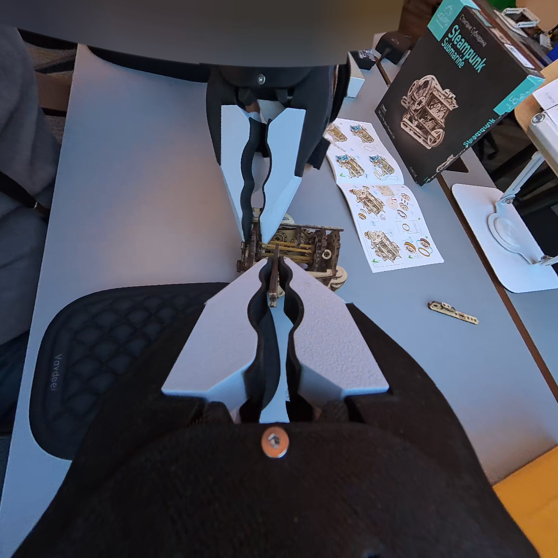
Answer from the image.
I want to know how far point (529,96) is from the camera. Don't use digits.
thirty-four centimetres
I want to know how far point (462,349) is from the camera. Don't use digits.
thirty-one centimetres
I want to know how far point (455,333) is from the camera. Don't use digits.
thirty-two centimetres
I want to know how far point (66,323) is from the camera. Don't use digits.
eighteen centimetres
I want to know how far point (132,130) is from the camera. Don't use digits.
twenty-nine centimetres
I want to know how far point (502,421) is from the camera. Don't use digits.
twenty-eight centimetres
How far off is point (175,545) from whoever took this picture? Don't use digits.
four centimetres
